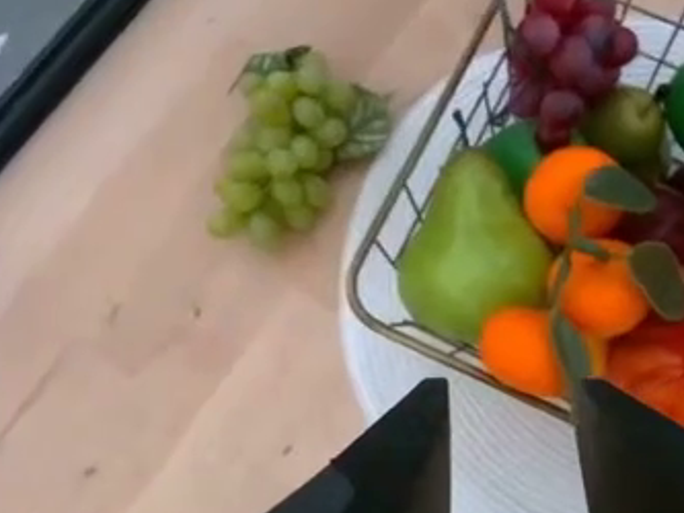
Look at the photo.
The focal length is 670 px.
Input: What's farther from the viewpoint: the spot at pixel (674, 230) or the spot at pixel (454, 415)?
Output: The spot at pixel (454, 415)
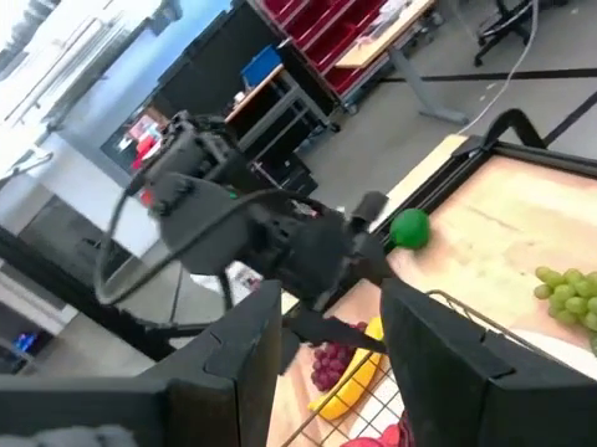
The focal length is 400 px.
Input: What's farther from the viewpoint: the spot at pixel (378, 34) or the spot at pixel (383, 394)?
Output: The spot at pixel (378, 34)
